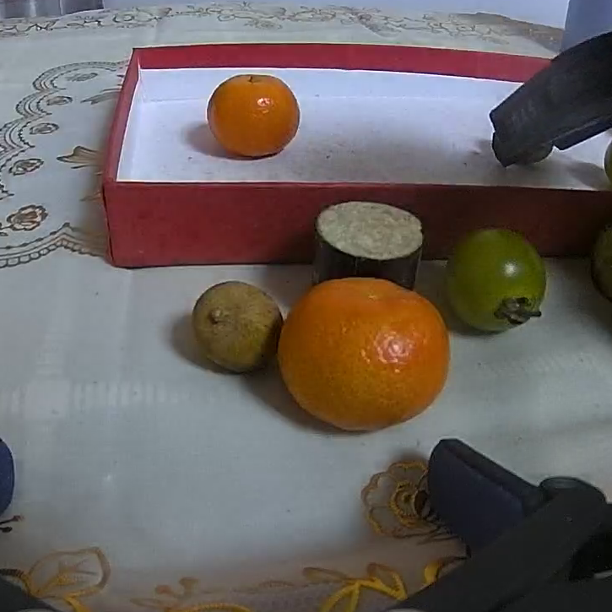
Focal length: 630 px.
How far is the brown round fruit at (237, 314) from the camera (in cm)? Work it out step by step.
Real span ≈ 2.6 cm
Opposite edges: (224, 371), (245, 282)
Apparent span = sqrt((245 - 224)^2 + (371 - 282)^2) = 91 px
Depth = focal length * real span / apparent span = 630 * 2.6 / 91 = 18.0 cm
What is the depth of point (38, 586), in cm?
12.3
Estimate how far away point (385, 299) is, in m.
0.154
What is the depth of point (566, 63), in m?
0.179
